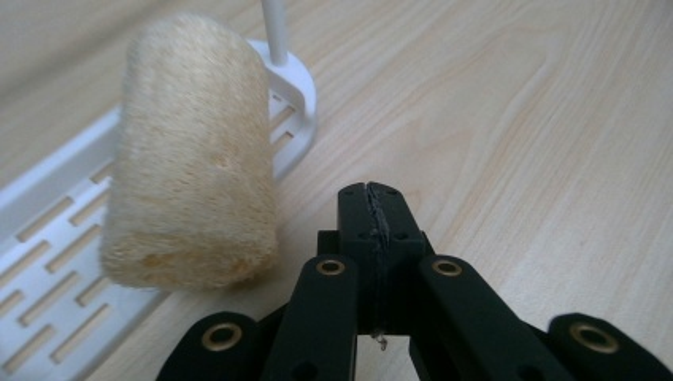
What distance is there between the white rack @ column 48, row 230 and the tan loofah roll @ column 191, row 159? Tell me briefly.
=> Close to 8.2 cm.
How long is it, the tan loofah roll @ column 191, row 159? Answer in a sentence.
=> I make the tan loofah roll @ column 191, row 159 about 8.8 cm.
What's the depth of the tan loofah roll @ column 191, row 159 in this frame? Tell me briefly.
=> Around 9.4 cm.
